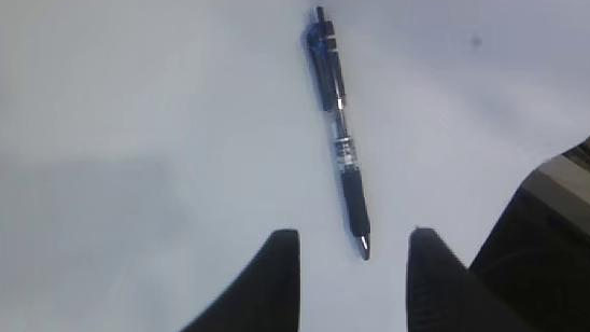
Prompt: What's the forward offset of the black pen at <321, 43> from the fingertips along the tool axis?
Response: 18.7 centimetres

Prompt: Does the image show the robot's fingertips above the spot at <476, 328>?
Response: yes

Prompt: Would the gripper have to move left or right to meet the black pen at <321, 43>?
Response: left

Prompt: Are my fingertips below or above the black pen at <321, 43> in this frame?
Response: below

